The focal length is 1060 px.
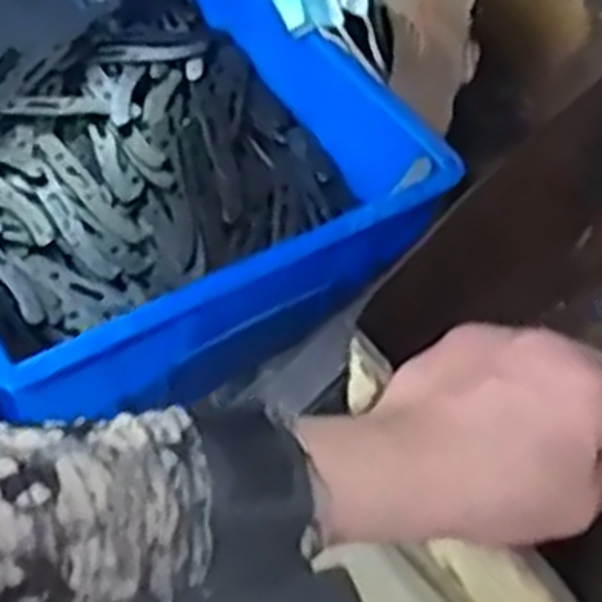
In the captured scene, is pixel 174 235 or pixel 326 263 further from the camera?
pixel 174 235

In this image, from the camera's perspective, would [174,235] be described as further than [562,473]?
Yes

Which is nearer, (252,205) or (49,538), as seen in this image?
(49,538)

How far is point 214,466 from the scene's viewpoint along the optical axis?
359 millimetres

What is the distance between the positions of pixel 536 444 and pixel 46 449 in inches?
7.09

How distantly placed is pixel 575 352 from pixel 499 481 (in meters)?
0.064

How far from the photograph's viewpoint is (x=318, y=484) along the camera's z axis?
1.216 feet

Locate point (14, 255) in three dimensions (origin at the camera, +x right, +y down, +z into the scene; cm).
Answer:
(-18.8, -3.0, 69.4)

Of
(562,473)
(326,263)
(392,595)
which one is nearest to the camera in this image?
(562,473)

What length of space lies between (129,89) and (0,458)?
488mm

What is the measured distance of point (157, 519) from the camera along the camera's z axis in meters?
0.346

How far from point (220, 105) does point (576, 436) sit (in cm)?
43.5

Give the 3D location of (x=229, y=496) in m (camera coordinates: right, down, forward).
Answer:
(-0.024, 0.064, 0.358)

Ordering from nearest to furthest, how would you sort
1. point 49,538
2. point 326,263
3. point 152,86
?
point 49,538 → point 326,263 → point 152,86

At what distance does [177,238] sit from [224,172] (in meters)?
0.062

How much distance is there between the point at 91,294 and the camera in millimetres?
682

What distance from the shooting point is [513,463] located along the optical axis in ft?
1.312

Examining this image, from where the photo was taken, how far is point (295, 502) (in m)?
0.365

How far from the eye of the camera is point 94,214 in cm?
72.1

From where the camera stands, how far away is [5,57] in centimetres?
77.8

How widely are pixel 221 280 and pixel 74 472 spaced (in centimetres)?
26.2

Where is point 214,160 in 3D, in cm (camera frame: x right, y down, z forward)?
(-6.1, -9.9, 74.0)

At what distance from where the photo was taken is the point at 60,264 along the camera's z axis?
2.283 ft
